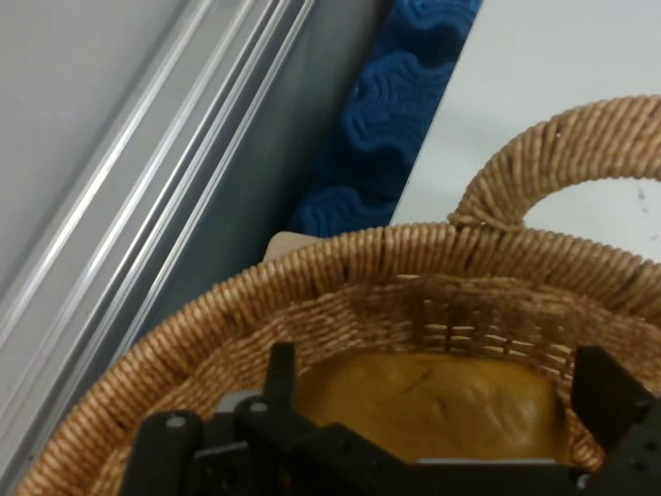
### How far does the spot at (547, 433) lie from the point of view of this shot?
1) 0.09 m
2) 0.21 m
2

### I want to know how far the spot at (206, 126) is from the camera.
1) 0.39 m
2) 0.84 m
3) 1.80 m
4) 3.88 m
1

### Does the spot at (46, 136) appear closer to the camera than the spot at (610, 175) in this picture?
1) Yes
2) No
2

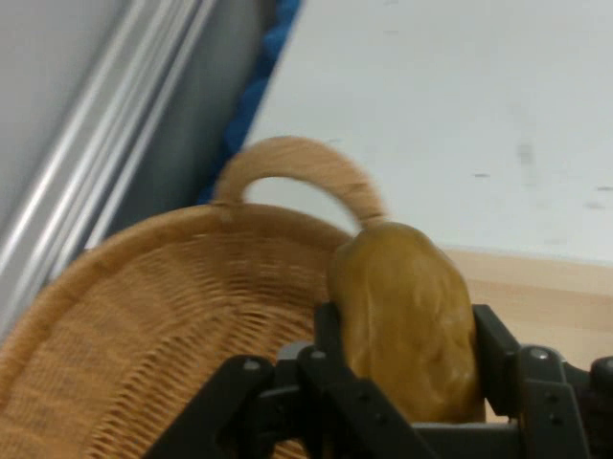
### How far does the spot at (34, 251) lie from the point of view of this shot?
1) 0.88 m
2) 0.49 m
2

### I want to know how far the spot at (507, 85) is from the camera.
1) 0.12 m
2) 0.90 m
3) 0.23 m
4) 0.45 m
4

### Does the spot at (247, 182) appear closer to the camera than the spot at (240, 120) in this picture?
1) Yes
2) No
1

